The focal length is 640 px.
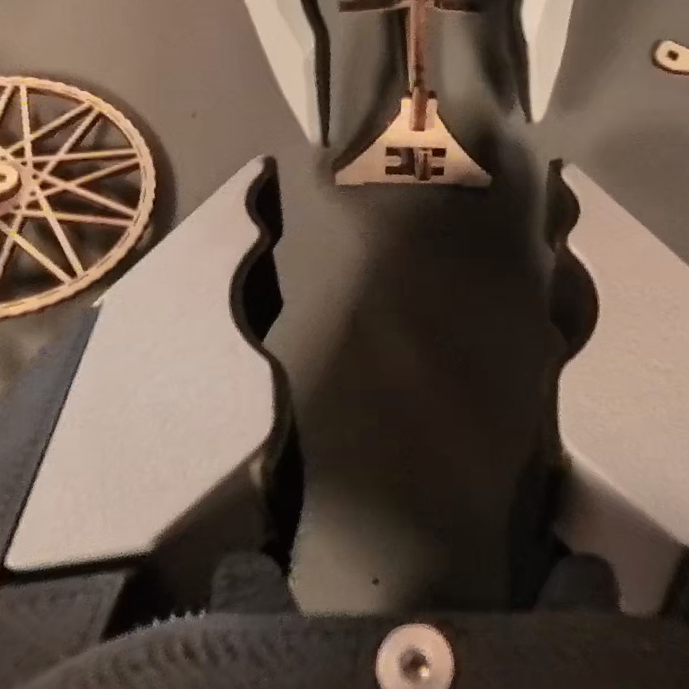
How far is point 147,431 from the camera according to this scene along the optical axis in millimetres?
80

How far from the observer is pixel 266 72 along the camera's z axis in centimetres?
17.1

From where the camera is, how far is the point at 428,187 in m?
0.162

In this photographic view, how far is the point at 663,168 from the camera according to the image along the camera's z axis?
16.0cm

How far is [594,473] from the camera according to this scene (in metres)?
0.070

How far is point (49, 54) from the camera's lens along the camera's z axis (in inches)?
6.89

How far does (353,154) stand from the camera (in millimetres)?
162

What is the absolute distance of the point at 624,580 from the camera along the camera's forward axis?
0.071 metres
